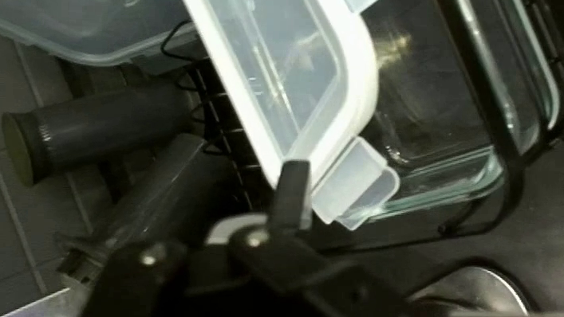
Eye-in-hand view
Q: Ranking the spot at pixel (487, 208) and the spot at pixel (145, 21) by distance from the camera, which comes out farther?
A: spot at pixel (145, 21)
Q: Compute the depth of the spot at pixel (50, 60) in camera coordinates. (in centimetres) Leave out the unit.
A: 54.5
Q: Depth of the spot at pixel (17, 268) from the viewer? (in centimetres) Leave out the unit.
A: 50.1
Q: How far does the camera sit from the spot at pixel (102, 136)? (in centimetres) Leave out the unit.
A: 47.0
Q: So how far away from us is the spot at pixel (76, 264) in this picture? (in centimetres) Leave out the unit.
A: 43.8
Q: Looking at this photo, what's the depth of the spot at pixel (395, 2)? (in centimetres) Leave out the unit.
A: 30.3
